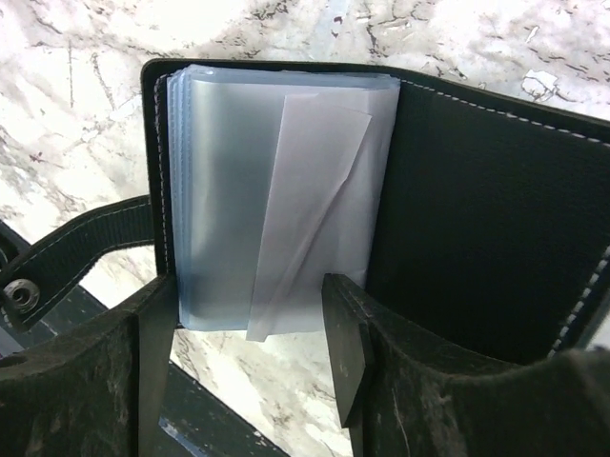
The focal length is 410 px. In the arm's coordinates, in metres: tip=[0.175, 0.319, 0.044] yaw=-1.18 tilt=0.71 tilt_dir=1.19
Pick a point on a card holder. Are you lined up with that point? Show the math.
Card holder: pixel (524, 197)
Spot straight below the gripper: (252, 282)
Error right in the image ≈ 0.077 m
Error up in the image ≈ 0.044 m
Image right, in the arm's axes = (cos(yaw), sin(yaw)) = (cos(-1.18), sin(-1.18)) = (0.381, -0.925)
Image up, in the arm's axes = (-sin(yaw), cos(yaw)) = (0.925, 0.381)
Move = error right · image right + error up · image up = 0.077 · (0.381, -0.925) + 0.044 · (0.925, 0.381) = (0.070, -0.054) m
Target = tip + move = (0.175, 0.319) + (0.070, -0.054) = (0.245, 0.265) m
Length of the move = √(0.070² + (-0.054)²) = 0.088 m
Lined up (within 0.02 m)? 0.088 ≥ 0.02, so no
